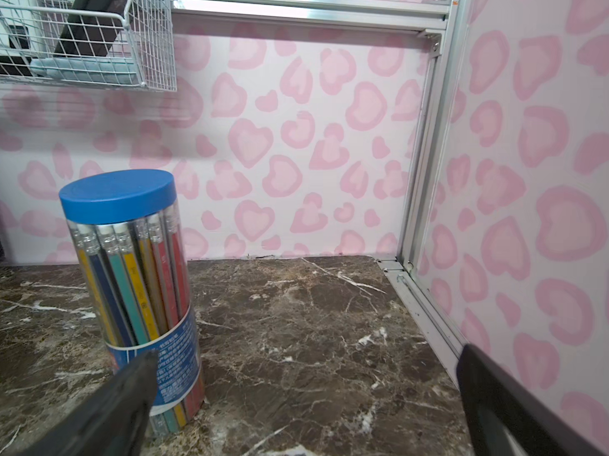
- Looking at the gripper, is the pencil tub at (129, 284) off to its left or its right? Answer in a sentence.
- From the hand's current position, the pencil tub at (129, 284) is to the left.
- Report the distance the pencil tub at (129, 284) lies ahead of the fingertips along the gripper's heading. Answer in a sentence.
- The fingertips would draw level with the pencil tub at (129, 284) after a forward move of 3.2 in.
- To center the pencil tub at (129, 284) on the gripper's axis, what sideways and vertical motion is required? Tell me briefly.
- Go 4.5 in to the left and 1.4 in down.
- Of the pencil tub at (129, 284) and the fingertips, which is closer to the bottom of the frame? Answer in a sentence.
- The fingertips are nearer the bottom of the frame than the pencil tub at (129, 284).
